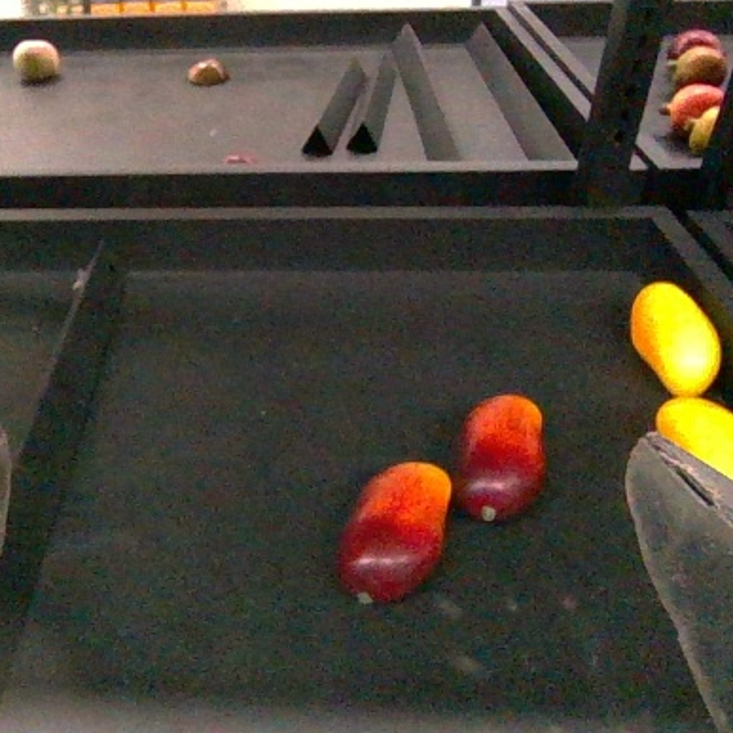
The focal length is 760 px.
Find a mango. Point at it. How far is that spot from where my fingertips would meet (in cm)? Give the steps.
Where the fingertips would meet: pixel (315, 457), depth ~ 10.0 cm
Mango: pixel (675, 336), depth ~ 66.7 cm
Ahead = object depth - fingertip depth = 66.7 - 10.0 = 56.7 cm
Right of the fingertips ~ 36.5 cm
Down from the fingertips ~ 2.0 cm
Distance = sqrt(ahead**2 + right**2 + down**2) = sqrt(56.7**2 + 36.5**2 + 2.0**2) = 67.5 cm
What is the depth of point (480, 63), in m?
1.441
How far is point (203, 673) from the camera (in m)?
0.480
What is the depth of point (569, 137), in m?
1.071
